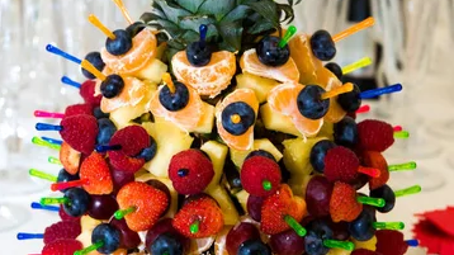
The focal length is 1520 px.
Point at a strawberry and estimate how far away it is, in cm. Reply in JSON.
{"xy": [199, 217], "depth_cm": 73.6}
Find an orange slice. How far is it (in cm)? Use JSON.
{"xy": [207, 72], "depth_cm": 75.6}
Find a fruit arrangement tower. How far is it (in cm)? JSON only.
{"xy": [221, 171], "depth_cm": 76.5}
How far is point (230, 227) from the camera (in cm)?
76.3
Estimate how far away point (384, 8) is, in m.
1.230
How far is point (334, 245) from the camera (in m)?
0.747
